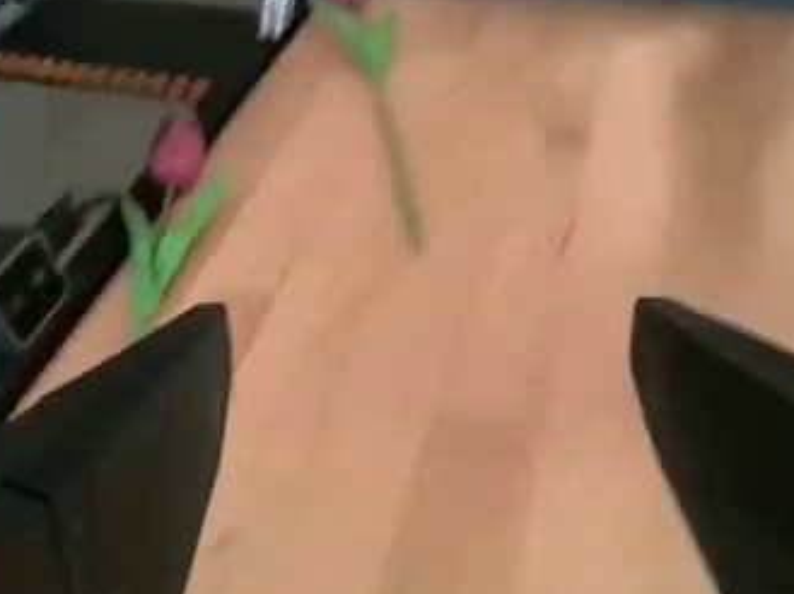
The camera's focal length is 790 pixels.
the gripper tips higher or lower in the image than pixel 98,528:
higher
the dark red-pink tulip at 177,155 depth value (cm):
47.3
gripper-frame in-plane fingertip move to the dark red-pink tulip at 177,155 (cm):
left 11.6; down 8.3
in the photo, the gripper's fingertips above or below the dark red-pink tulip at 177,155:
below
